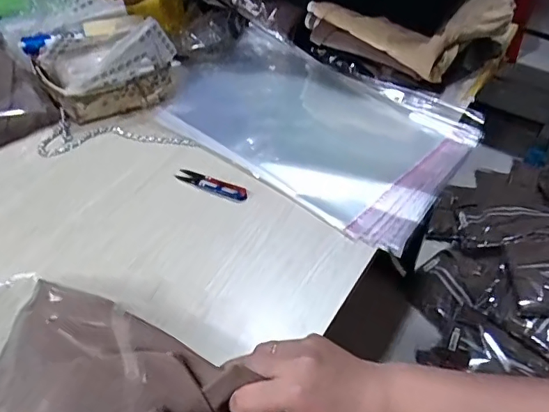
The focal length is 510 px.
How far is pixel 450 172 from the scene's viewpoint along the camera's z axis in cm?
71.3

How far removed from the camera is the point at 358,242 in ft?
2.039

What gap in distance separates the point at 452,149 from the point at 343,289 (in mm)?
272

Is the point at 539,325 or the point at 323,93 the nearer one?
the point at 323,93

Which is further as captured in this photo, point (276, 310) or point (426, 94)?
point (426, 94)

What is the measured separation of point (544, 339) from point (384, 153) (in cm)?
74.0

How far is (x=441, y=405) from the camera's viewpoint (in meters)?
0.384

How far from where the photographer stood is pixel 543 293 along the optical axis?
1.286m

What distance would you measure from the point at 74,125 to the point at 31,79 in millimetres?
101

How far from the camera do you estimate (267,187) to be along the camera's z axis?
0.675 meters

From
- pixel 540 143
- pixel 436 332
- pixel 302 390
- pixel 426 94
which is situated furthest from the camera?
pixel 540 143

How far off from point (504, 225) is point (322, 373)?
131.3 centimetres

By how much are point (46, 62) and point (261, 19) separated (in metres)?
0.354

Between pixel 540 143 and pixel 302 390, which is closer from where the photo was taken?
pixel 302 390

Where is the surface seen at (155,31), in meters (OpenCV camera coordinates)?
(-0.171, -0.251, 0.730)

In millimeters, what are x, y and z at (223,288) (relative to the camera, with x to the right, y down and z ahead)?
(-65, 105, 648)

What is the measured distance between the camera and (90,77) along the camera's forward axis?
0.707 meters

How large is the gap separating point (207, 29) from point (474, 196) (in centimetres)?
117.9

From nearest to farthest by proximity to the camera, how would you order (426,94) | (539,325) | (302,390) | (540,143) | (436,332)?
(302,390) < (426,94) < (539,325) < (436,332) < (540,143)

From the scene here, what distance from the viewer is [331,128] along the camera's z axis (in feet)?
2.934

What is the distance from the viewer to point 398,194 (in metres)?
0.663

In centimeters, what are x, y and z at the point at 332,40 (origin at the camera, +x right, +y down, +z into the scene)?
(9.4, -26.8, 81.7)

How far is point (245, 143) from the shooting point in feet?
2.581
